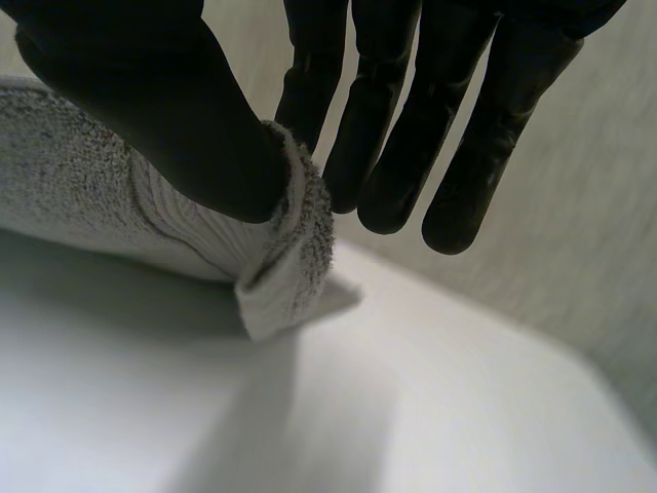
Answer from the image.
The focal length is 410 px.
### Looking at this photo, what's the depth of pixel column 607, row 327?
59.0 centimetres.

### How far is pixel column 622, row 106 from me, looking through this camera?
52.6 centimetres.

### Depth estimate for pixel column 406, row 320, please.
46.8 centimetres.

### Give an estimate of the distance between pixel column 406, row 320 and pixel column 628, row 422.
27.9 centimetres.

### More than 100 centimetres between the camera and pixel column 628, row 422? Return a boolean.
False

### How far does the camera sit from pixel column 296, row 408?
27.0 centimetres.

